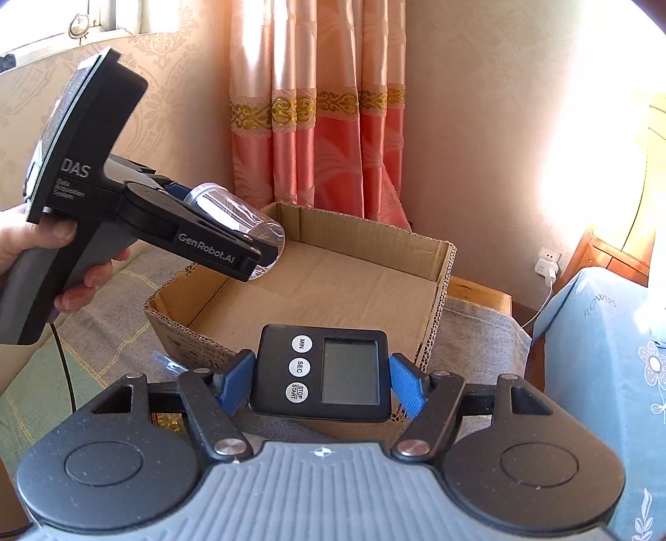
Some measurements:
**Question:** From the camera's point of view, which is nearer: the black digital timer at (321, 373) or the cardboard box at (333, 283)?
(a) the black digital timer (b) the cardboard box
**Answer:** (a) the black digital timer

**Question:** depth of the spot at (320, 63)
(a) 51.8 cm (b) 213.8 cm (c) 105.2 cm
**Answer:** (a) 51.8 cm

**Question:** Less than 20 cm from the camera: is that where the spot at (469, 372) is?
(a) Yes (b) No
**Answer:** (b) No

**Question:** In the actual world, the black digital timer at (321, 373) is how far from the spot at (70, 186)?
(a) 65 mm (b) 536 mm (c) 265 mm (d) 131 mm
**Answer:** (d) 131 mm

